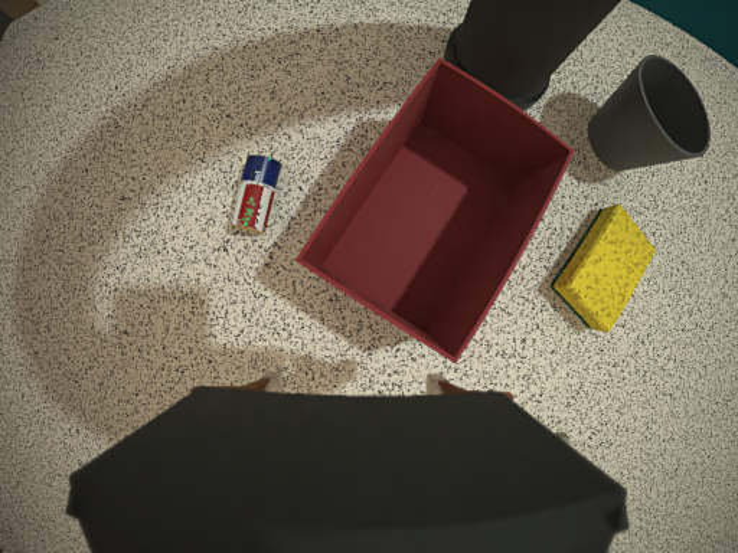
please estimate depth for the surface at <72, 71> -> I'd say 246 millimeters.
what is distance of the sponge at <604, 268> to the camera -> About 220 millimeters.
I want to know how far the cup at <634, 124> is from the camera. -> That's 182 millimeters.
